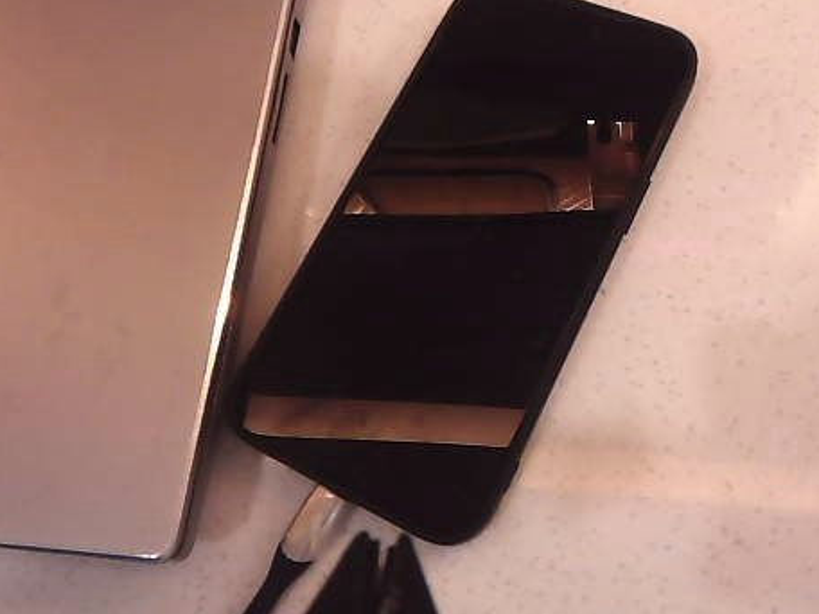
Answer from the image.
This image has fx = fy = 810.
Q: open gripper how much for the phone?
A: 8.1 cm
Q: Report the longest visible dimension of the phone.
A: 16.7 cm
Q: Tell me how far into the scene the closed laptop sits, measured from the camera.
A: 24.6 cm
